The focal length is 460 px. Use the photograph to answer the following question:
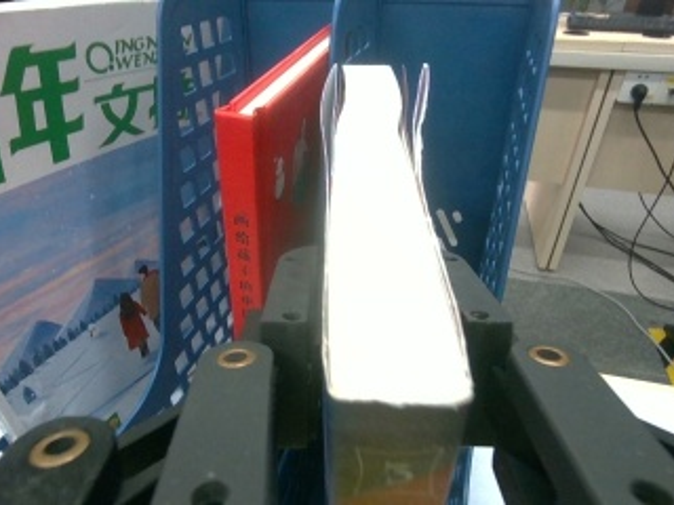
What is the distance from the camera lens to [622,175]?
1378 mm

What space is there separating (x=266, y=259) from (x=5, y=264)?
0.157 m

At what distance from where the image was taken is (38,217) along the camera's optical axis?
0.739 ft

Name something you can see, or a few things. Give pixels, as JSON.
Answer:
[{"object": "white book", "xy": [386, 234]}]

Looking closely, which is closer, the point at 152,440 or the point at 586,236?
the point at 152,440

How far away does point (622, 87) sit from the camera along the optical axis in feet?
4.053

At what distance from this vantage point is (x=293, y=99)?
0.143 meters

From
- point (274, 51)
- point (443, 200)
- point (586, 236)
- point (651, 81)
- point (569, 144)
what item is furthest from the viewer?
point (586, 236)

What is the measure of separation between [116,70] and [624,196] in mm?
2297

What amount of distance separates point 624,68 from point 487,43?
4.010ft

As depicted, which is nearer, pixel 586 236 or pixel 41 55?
pixel 41 55

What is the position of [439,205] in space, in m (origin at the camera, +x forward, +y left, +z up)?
(0.308, -0.068, 0.032)

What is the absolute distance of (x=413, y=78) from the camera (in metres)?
0.269

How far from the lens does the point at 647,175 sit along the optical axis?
135.5 centimetres

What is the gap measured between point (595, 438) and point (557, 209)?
1.620 meters

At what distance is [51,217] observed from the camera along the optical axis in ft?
0.759

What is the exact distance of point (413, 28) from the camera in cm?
25.5

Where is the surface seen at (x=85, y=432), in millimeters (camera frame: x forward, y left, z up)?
(57, 32, -23)
